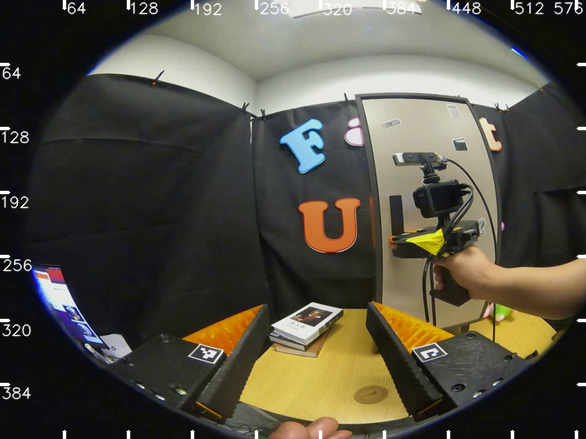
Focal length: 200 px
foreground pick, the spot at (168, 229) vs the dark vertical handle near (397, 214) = dark vertical handle near (397, 214)
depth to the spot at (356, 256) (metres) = 0.879
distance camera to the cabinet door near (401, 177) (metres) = 0.405
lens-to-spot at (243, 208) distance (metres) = 0.972
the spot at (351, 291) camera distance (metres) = 0.878
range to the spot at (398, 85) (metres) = 0.984
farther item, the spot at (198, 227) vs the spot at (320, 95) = spot at (320, 95)
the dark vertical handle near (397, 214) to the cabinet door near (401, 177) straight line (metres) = 0.103
